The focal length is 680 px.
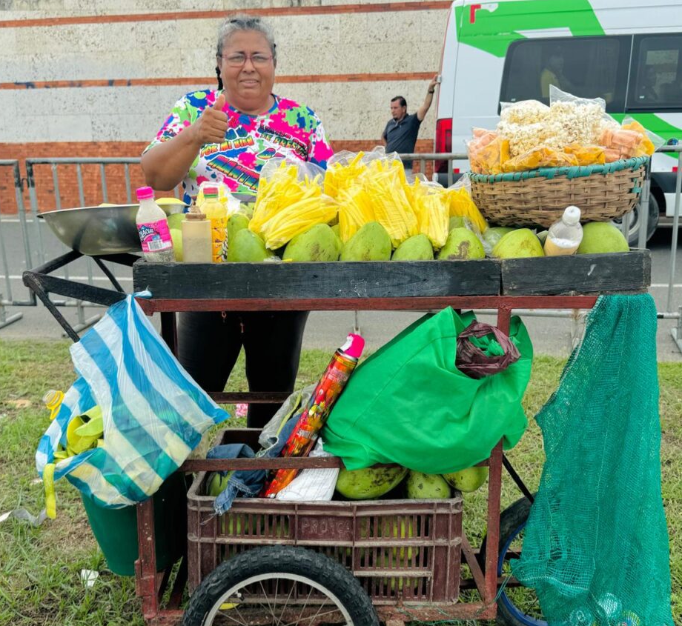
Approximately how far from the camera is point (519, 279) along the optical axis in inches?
68.8

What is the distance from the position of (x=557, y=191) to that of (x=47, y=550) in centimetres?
224

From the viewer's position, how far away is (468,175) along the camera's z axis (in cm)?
206

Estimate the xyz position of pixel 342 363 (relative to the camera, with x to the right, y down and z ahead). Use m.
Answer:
(0.00, 0.14, 1.87)

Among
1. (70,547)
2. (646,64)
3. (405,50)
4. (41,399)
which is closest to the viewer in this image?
(70,547)

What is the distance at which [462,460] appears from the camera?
1.76m

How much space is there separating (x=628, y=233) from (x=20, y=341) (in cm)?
485

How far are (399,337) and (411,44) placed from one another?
33.8ft

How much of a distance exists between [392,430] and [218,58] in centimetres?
151

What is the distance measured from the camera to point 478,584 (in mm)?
1987

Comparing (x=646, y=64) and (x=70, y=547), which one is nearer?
(x=70, y=547)

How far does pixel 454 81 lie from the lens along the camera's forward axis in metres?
7.51

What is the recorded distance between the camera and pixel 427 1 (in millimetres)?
10870

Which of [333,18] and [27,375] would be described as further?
[333,18]

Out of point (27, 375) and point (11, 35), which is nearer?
point (27, 375)

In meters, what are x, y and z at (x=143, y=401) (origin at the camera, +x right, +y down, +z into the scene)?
(-0.49, 0.22, 1.69)

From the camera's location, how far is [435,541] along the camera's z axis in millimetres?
1842

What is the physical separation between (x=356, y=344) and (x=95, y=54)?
11.8 m

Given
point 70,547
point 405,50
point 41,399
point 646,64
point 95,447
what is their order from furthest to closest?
point 405,50 > point 646,64 > point 41,399 > point 70,547 > point 95,447

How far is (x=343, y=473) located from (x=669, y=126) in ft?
23.3

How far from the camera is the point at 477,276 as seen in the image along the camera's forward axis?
1.74 metres

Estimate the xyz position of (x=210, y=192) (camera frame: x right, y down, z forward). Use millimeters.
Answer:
(-357, -330, 1853)

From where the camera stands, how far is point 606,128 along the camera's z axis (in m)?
1.82
